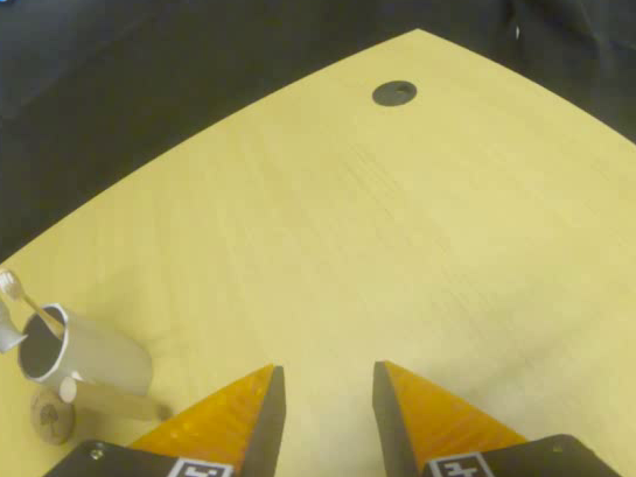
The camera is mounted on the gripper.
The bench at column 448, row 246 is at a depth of 29.7cm.
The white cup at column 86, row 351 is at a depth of 24.1cm.
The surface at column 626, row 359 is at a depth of 19.4cm.
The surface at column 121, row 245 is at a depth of 41.7cm.
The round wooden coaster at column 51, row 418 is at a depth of 28.8cm.
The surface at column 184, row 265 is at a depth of 36.8cm.
